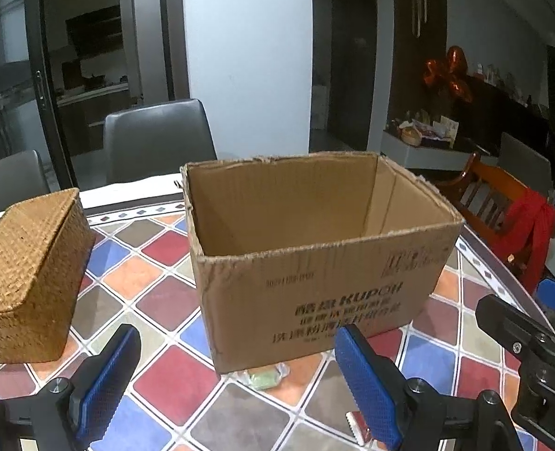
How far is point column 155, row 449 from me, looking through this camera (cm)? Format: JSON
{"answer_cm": 17.1}

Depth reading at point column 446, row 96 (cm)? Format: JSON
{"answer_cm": 221.1}

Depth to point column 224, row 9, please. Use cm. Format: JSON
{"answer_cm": 98.6}

